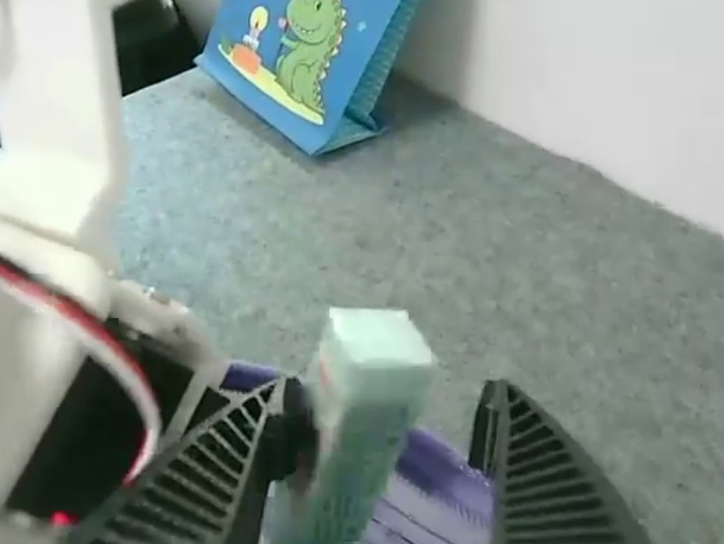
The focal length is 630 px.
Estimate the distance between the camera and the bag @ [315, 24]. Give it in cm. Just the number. 54.8
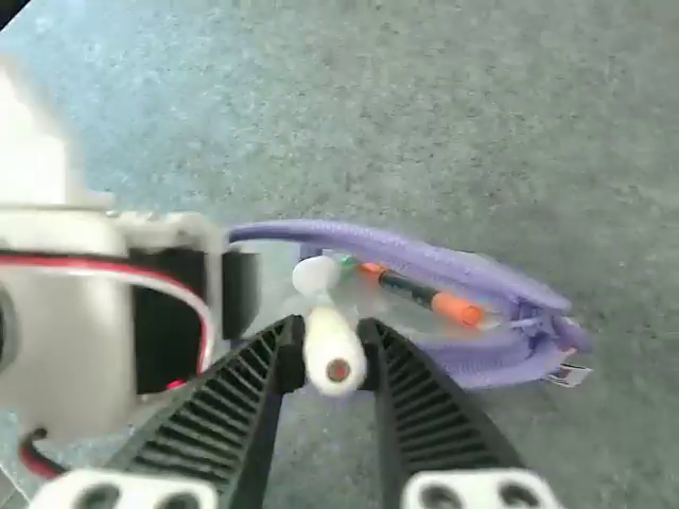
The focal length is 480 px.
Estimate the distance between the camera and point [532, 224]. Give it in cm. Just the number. 32.3
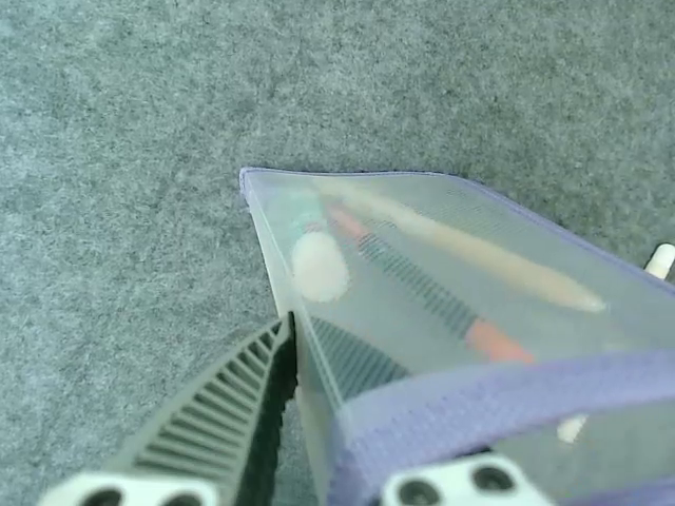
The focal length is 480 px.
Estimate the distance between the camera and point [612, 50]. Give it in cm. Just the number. 26.1
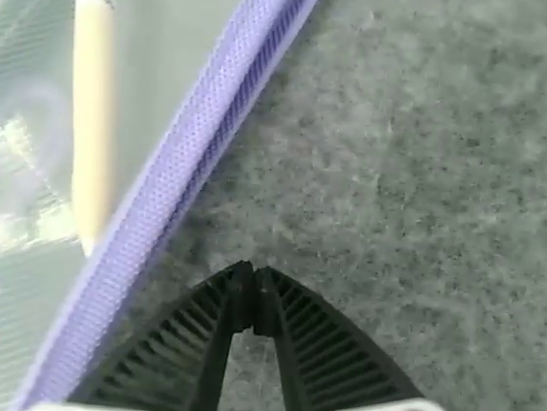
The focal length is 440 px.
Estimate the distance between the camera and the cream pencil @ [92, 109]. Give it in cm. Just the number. 13.7
